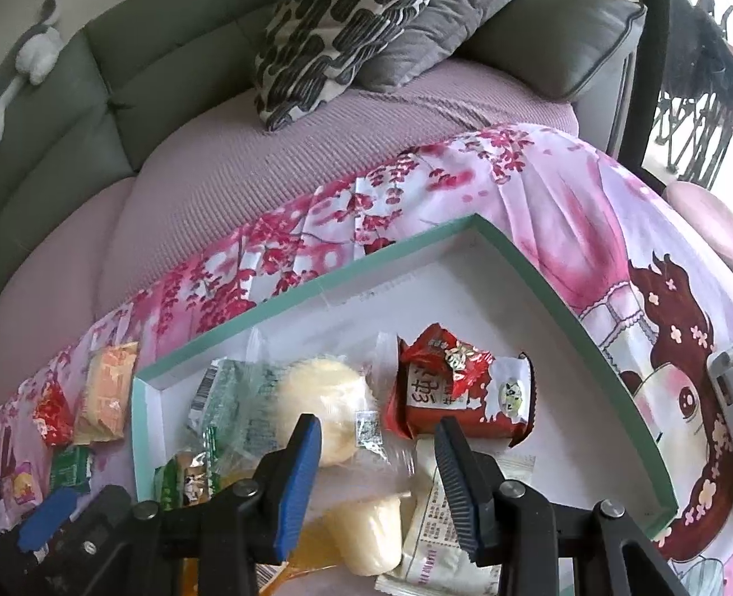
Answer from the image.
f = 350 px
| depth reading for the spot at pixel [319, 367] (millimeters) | 177 |
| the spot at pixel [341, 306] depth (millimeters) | 249 |
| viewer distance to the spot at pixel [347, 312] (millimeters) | 245 |
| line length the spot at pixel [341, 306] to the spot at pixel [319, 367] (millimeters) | 78 |
